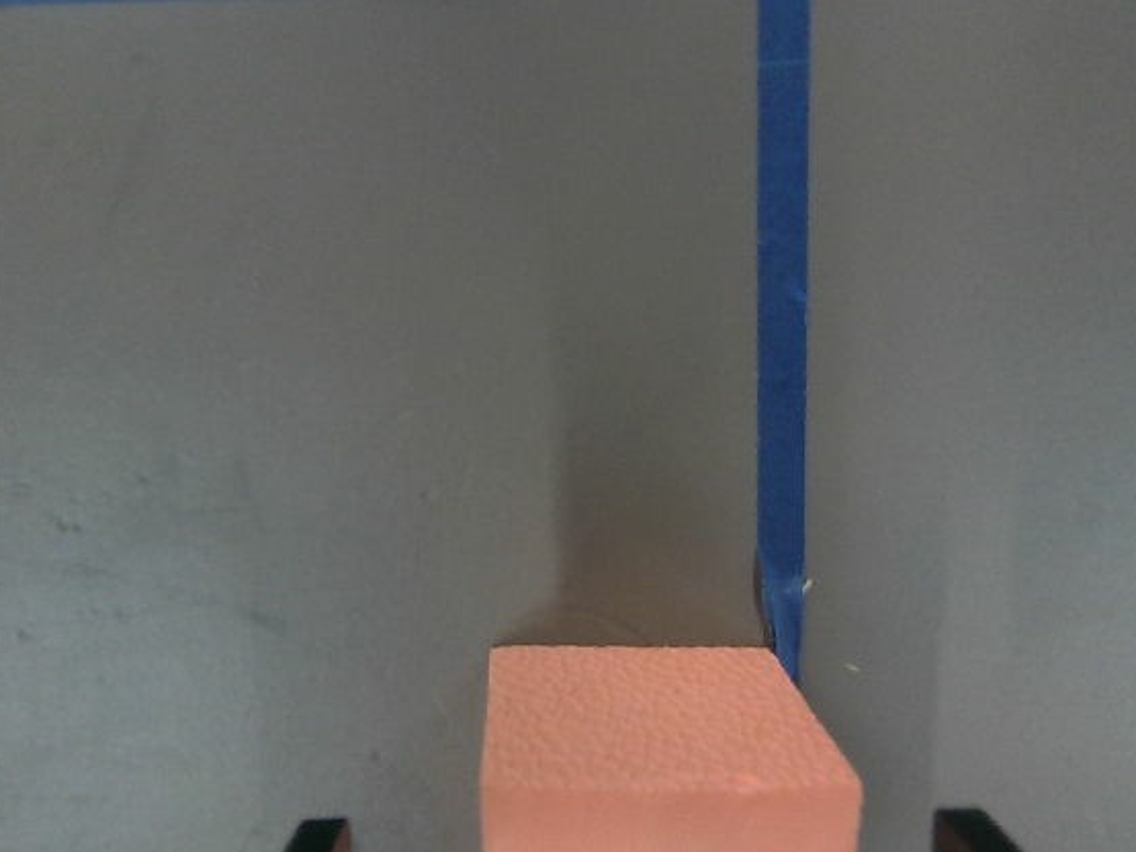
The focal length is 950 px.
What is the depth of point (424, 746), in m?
0.202
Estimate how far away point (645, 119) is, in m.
0.179
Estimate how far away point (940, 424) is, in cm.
19.2
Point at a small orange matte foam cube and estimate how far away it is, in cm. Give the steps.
Pixel: (672, 801)
Edges: (482, 814), (858, 814)
Size in pixels = 858 - 482 = 376 px
Actual size ≈ 5.8 cm
Distance from the camera = focal length × actual size / size in pixels = 950 × 5.8 / 376 = 14.7 cm
